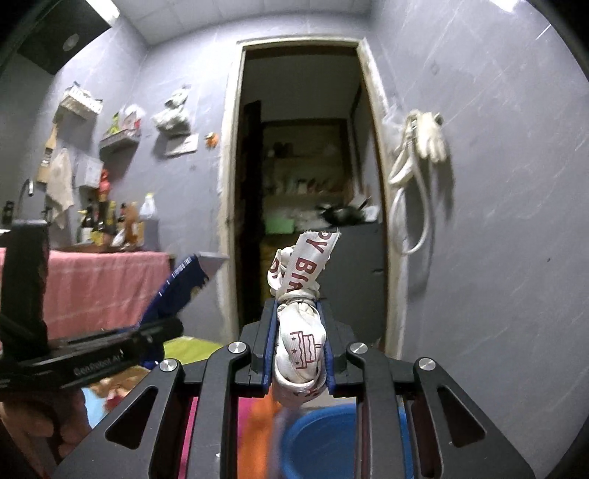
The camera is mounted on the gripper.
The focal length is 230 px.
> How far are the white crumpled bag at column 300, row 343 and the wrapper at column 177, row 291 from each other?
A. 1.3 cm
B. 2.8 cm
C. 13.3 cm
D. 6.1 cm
C
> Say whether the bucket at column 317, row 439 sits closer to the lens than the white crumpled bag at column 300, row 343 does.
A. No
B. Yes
A
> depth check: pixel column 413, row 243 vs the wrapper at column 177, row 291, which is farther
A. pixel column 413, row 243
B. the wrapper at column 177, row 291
A
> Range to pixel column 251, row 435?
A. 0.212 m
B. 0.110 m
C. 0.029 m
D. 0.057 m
A
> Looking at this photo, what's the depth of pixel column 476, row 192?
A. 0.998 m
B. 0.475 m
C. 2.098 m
B
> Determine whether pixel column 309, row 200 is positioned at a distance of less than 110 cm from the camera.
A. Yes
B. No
B
